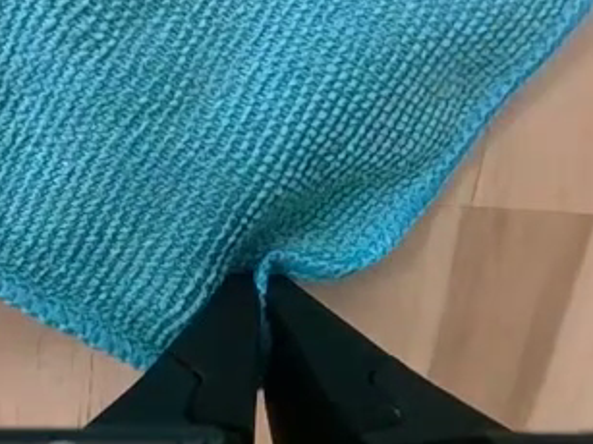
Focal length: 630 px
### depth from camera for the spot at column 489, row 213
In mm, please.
Looks like 123 mm.

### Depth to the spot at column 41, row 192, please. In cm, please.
About 9.1 cm.

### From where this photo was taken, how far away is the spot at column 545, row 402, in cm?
Its depth is about 14.3 cm.

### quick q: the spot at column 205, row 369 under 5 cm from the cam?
no

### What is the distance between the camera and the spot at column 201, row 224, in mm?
About 100 mm.

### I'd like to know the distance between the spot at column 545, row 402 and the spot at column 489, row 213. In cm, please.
Estimated: 4.8 cm.

